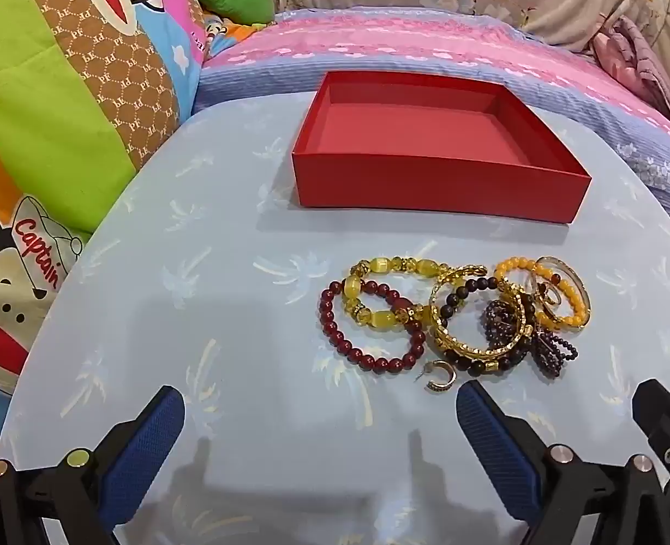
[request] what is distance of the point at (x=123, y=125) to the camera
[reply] 31.8cm
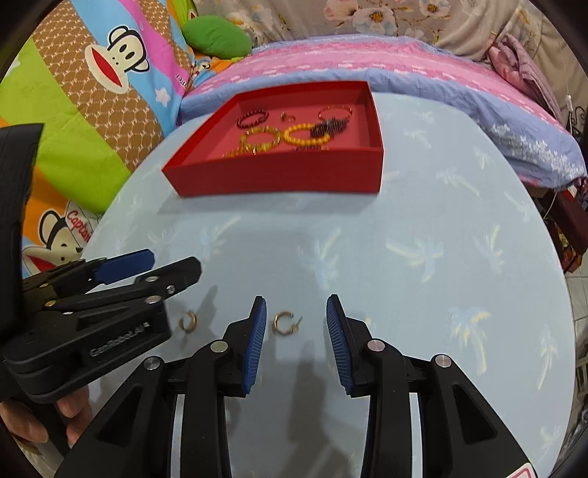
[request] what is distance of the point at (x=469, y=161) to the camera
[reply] 21.4cm
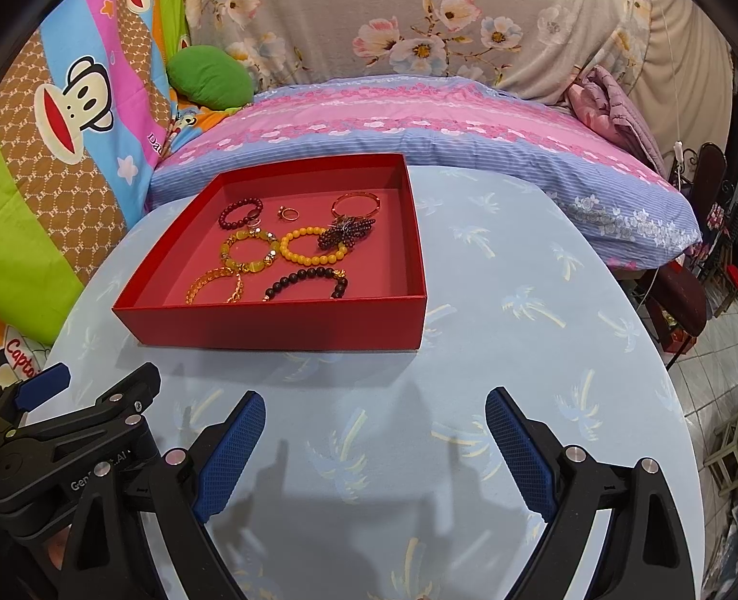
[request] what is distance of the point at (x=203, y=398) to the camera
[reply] 17.8cm
